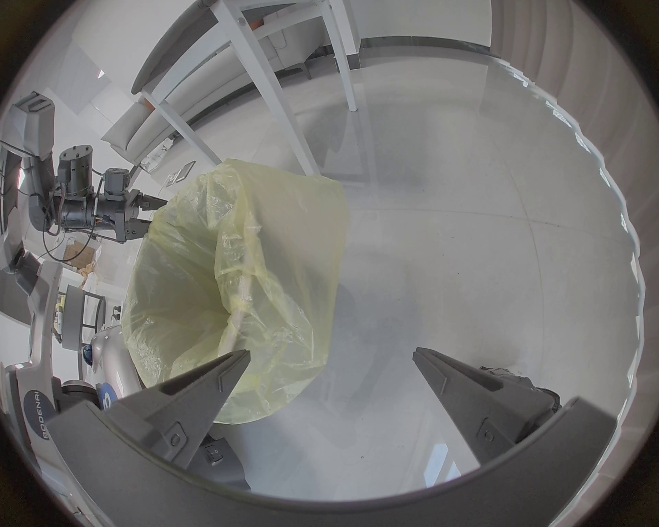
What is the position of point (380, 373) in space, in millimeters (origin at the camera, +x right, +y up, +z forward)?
(86, -185, 264)

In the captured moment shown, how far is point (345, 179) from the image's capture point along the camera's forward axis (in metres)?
0.413

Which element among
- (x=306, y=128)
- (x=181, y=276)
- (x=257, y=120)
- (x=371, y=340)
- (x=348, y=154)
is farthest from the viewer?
(x=257, y=120)

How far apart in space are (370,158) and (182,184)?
95.4 centimetres

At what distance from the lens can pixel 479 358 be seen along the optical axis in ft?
0.726

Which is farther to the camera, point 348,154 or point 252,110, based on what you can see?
point 252,110

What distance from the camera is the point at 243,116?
0.813 m

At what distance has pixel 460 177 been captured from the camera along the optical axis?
0.329 meters

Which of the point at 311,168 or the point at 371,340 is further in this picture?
the point at 311,168

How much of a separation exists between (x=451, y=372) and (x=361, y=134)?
59.0cm

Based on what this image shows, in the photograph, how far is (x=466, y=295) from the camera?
0.858 ft

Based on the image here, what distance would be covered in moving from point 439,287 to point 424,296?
0.033 meters

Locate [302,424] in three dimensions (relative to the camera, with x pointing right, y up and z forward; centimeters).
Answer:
(-5.1, -30.1, 26.0)

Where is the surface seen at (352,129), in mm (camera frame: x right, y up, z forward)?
(71, 422, 475)

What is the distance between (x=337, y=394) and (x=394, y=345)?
0.435 ft

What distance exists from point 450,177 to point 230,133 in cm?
107.2

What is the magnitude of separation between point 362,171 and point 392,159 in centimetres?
8.5

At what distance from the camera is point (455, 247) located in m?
0.292

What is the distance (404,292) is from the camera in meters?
0.296

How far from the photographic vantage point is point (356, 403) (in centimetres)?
25.5

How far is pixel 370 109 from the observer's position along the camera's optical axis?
495mm

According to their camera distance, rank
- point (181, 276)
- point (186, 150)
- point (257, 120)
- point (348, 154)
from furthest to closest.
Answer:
point (186, 150) → point (257, 120) → point (348, 154) → point (181, 276)
